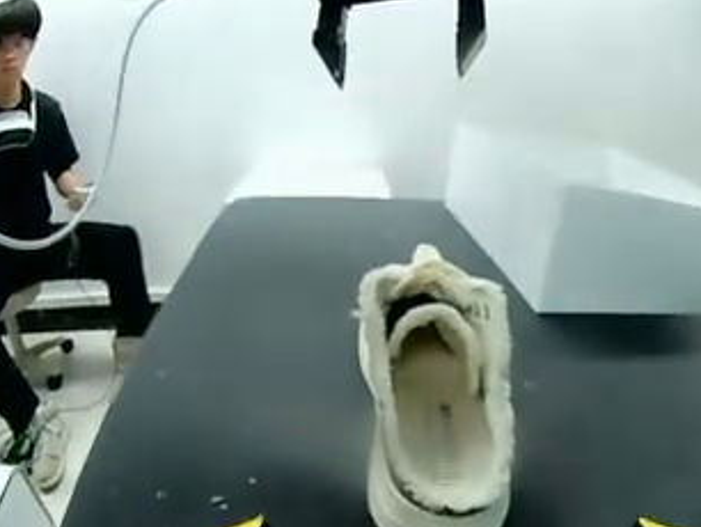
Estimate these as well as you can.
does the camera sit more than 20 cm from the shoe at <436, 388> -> yep
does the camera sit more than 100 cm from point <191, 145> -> yep
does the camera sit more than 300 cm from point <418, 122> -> nope
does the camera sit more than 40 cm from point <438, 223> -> yep
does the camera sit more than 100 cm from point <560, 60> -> yep
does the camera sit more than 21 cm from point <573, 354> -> yep
